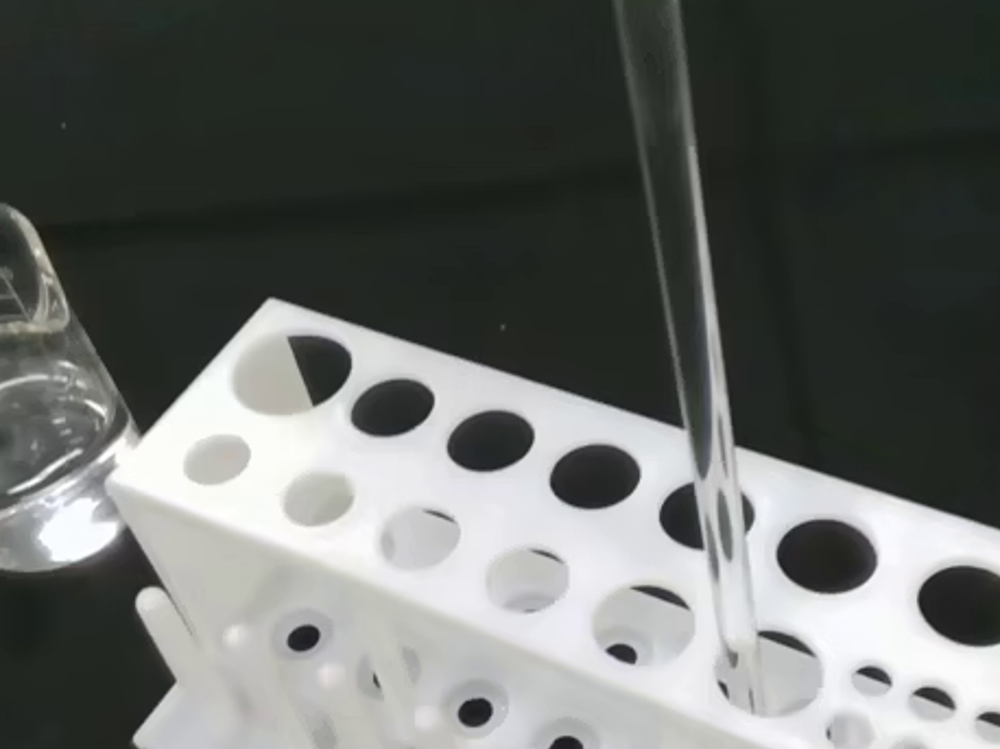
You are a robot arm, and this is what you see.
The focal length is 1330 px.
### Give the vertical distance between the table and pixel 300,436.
It's 0.089 m up.

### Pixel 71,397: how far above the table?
It's 0.058 m up.

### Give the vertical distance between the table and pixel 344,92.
It's 0.000 m up.

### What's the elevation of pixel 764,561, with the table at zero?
It's 0.091 m up.

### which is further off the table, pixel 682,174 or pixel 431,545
It's pixel 682,174.

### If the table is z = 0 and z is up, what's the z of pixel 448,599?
Its height is 0.090 m.

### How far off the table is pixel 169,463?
It's 0.089 m up.

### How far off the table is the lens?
It's 0.331 m up.

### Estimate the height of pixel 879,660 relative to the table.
Its height is 0.091 m.

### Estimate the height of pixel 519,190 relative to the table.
It's 0.000 m up.

